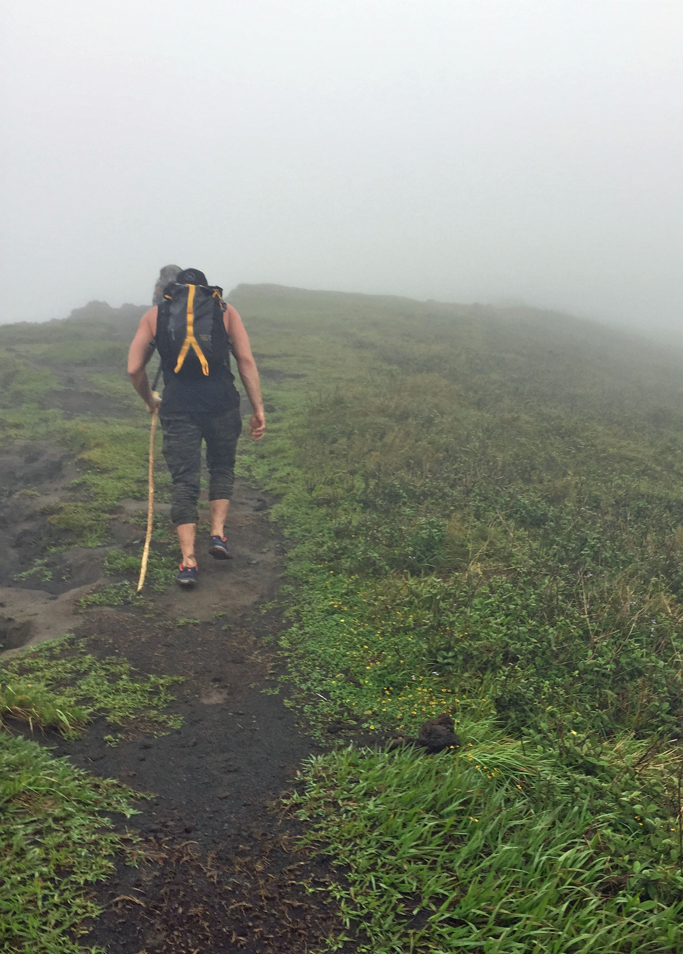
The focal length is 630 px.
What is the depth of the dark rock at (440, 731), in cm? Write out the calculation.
Endpoints: (415, 742), (454, 729)
Actual span ≈ 22.2 cm
Span in pixels = sqrt((454 - 415)^2 + (742 - 729)^2) = 41 px
Distance from the camera = focal length * actual span / span in pixels = 630 * 22.2 / 41 = 341.1 cm
